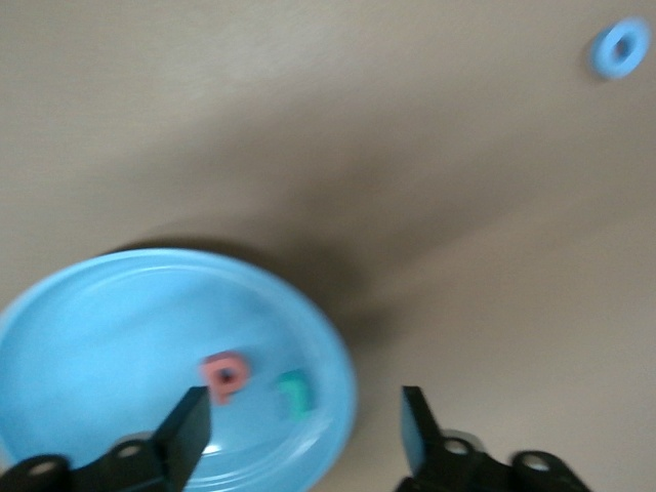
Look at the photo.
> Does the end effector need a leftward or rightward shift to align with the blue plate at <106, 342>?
left
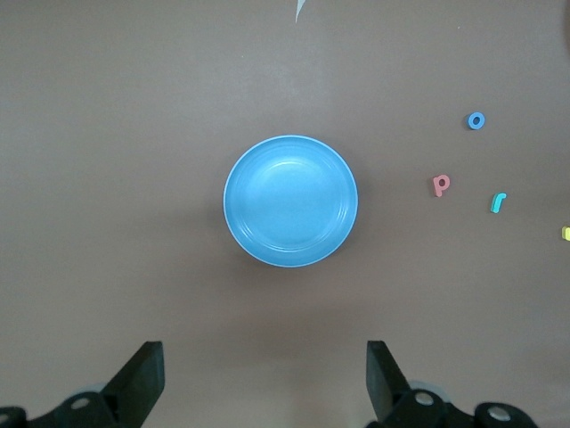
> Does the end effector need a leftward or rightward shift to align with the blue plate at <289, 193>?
right
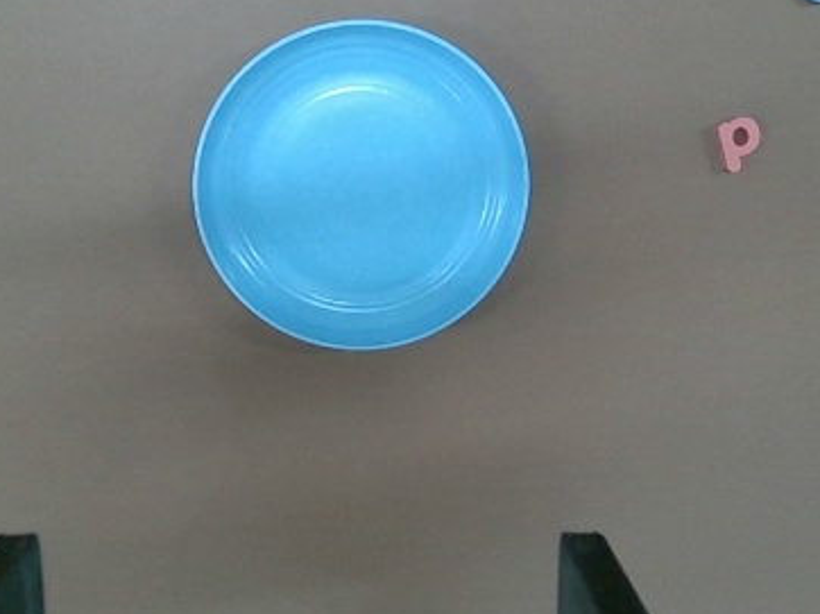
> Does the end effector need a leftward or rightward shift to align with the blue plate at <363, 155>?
right
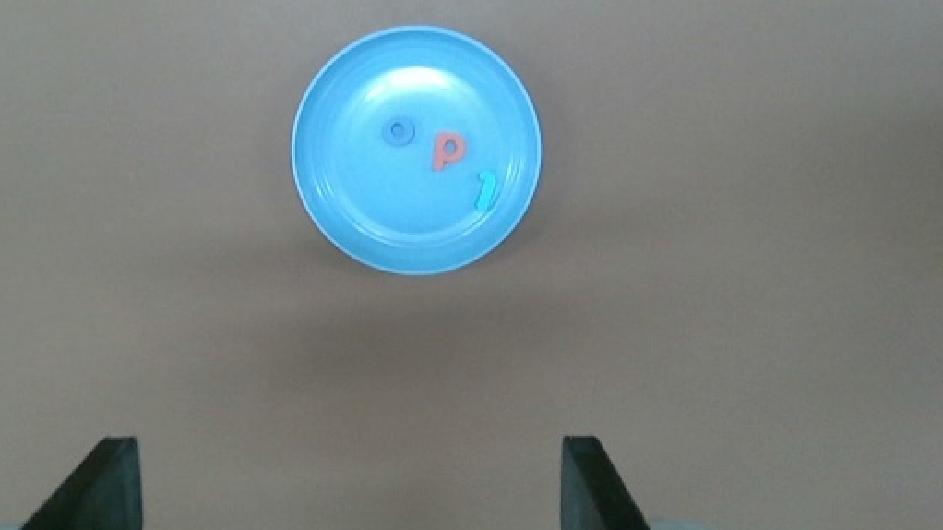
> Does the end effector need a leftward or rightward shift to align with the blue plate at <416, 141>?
right
